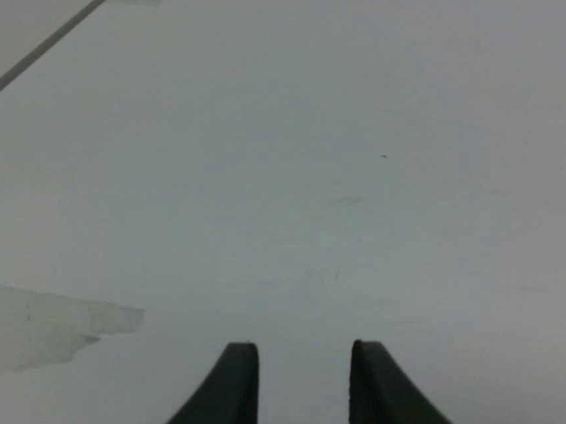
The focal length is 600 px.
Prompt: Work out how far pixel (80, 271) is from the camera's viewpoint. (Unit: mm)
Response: 299 mm

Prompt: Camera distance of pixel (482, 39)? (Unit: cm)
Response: 48.7 cm

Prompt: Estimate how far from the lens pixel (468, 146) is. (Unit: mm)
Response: 376 mm

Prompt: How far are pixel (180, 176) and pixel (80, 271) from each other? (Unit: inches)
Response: 3.4 in

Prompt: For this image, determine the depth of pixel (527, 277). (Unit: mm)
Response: 295 mm

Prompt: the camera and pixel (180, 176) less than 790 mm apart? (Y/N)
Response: Y

